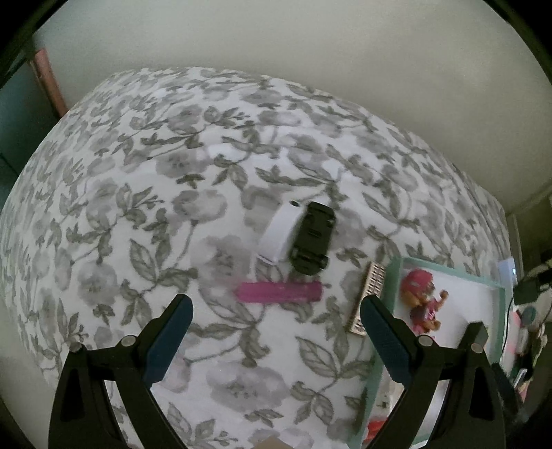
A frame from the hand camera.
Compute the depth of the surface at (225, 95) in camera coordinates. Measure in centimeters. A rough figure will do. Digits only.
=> 32
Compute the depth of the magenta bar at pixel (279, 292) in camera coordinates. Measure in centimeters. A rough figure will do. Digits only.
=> 20
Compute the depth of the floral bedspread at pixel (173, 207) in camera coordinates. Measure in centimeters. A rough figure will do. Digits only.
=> 23
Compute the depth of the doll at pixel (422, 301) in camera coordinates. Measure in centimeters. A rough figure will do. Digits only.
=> 18
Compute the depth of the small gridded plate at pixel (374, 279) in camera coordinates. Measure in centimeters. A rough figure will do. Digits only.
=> 20
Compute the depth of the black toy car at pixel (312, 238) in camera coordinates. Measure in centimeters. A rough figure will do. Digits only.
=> 21
